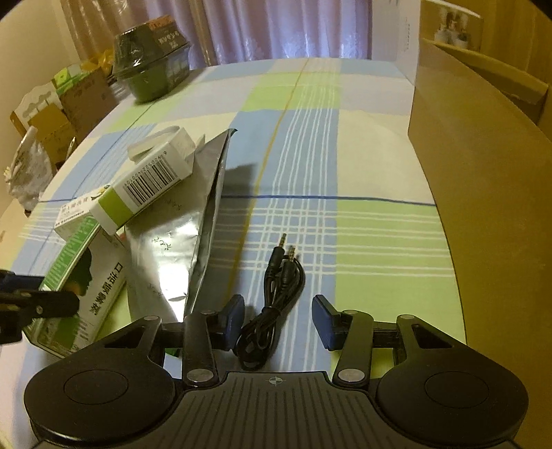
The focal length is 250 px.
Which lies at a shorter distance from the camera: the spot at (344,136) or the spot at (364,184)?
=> The spot at (364,184), it seems.
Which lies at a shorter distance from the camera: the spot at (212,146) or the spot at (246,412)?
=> The spot at (246,412), it seems.
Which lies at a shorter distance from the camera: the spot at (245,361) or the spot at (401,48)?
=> The spot at (245,361), it seems.
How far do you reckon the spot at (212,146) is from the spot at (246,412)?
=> approx 198 millimetres
